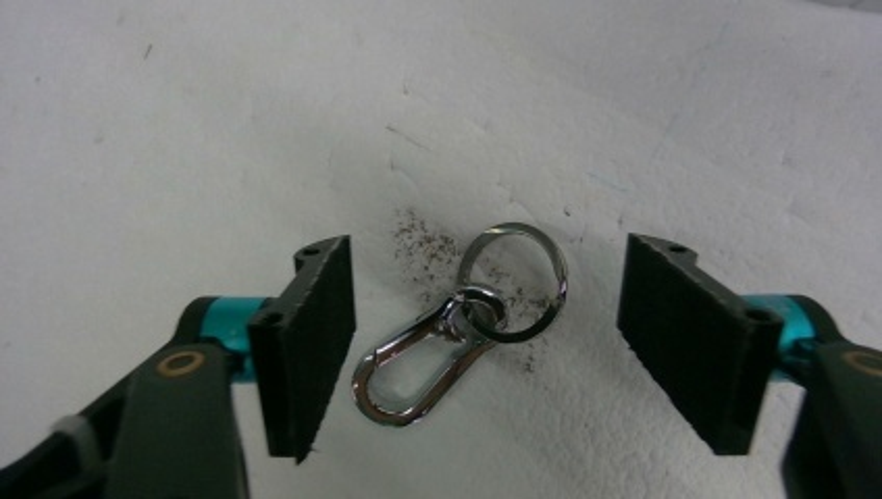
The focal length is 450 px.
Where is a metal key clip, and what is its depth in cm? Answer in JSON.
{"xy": [467, 321], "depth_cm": 12.1}
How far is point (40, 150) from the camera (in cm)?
15.1
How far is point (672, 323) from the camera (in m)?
0.077
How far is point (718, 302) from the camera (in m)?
0.066
